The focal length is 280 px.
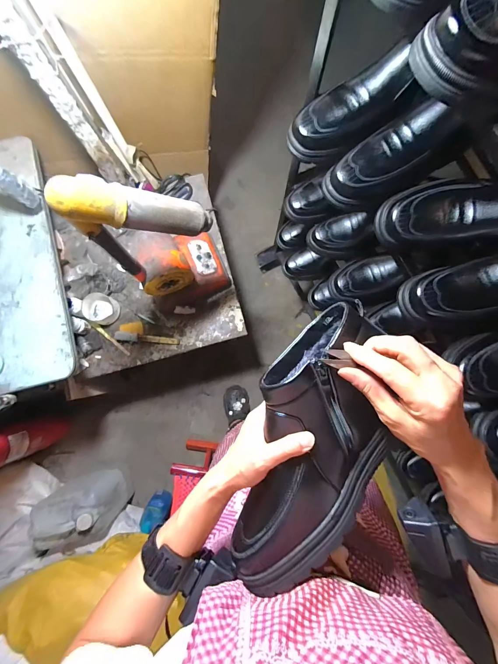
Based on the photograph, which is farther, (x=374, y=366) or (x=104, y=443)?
(x=104, y=443)

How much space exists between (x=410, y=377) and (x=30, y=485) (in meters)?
1.414

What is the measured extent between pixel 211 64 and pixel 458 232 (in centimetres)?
68.3

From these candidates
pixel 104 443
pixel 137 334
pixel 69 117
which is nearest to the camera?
pixel 69 117

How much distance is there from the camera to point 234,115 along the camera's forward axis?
4.076ft

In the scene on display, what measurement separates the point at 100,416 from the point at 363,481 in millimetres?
1224

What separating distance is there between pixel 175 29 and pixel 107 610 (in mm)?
958

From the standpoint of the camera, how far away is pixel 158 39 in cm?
60.2

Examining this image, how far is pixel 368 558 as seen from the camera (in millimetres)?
340

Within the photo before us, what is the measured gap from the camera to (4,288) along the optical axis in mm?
707

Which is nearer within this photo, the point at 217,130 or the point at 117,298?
the point at 117,298

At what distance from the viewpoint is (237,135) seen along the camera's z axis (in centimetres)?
131.0

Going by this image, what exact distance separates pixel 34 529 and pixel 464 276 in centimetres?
132.9

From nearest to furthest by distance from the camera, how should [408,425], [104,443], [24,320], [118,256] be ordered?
[408,425] < [118,256] < [24,320] < [104,443]

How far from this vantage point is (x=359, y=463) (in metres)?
0.280

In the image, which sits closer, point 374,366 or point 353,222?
point 374,366

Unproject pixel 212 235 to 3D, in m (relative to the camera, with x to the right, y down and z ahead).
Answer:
(-0.119, -0.312, 0.910)

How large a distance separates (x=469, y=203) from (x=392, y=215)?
0.101m

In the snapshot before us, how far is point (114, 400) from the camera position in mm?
1217

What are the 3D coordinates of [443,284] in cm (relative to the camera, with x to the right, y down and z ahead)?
(29.3, -7.1, 42.3)

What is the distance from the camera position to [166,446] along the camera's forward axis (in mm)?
1240

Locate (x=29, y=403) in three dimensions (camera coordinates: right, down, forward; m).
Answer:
(-0.876, 0.287, 1.116)

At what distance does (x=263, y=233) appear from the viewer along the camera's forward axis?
1.311 m
